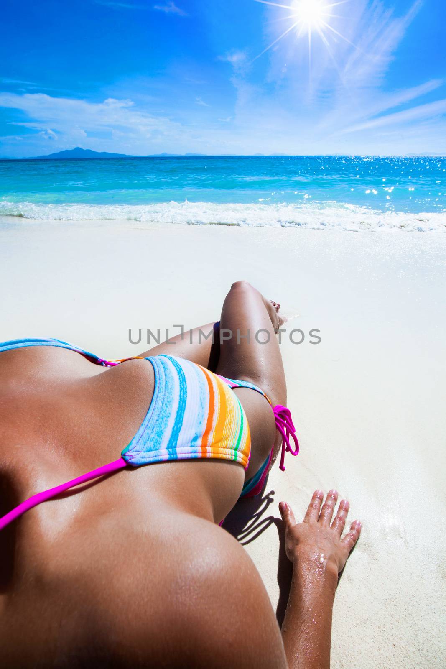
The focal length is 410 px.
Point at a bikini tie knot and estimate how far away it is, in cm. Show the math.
Location: (285, 432)
Endpoints: (281, 404), (284, 470)
Span in pixels = sqrt((284 - 281)**2 + (470 - 404)**2) = 66 px
Real span ~ 11.0 cm
Depth = focal length * real span / span in pixels = 410 * 11.0 / 66 = 68.3 cm
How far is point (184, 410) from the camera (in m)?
0.49
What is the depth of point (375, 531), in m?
0.67
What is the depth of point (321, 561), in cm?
59.5
